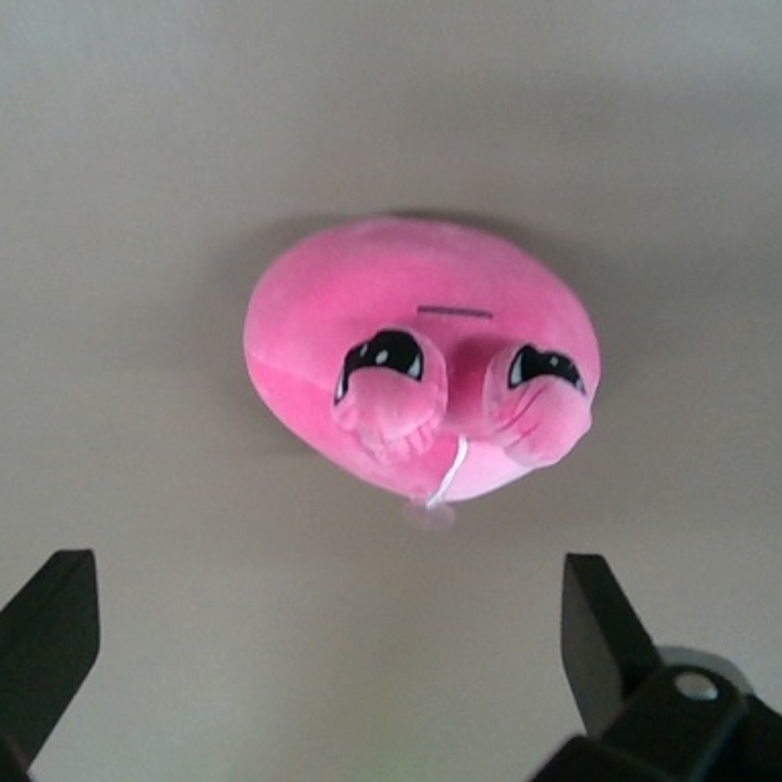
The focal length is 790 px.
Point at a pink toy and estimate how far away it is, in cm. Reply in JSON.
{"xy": [416, 345], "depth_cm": 33.3}
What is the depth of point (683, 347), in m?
0.519
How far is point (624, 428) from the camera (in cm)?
53.4
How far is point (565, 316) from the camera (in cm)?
39.9
